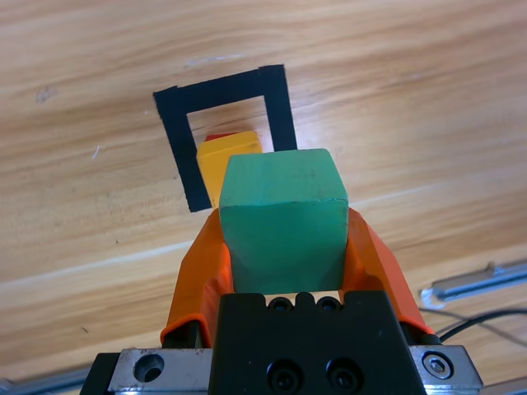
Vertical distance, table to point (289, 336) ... 214 millimeters
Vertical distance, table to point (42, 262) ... 0 millimeters
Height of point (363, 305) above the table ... 208 millimeters
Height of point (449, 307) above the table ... 0 millimeters
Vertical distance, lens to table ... 266 millimeters
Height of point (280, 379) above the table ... 220 millimeters
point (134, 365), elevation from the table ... 209 millimeters
